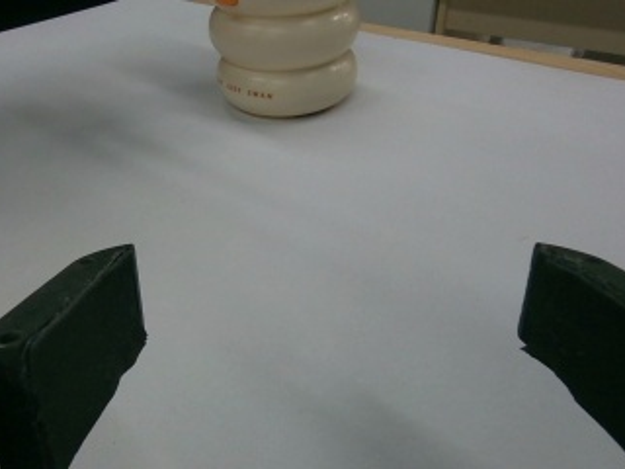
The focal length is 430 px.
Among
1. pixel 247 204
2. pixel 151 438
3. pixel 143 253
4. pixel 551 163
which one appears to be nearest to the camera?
pixel 151 438

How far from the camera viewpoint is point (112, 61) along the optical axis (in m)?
0.392

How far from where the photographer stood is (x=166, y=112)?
0.309m

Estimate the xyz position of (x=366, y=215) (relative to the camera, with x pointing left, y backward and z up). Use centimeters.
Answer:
(-2.7, -21.6, 0.9)

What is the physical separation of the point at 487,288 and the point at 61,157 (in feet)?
0.846

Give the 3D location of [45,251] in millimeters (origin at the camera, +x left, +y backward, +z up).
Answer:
(129, -199, -8)

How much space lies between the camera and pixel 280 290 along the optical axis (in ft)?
0.590

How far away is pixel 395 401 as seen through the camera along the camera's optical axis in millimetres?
143

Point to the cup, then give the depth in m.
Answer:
(288, 59), 0.263 m

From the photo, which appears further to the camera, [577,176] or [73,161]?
[73,161]

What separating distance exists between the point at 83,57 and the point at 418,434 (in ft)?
1.446

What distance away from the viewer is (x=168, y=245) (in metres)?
0.201

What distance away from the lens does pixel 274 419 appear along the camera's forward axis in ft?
0.454

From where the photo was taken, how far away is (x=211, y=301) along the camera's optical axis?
6.90 inches

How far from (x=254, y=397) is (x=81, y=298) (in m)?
0.089

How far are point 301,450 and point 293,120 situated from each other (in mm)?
219

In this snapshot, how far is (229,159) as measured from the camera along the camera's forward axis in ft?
0.847
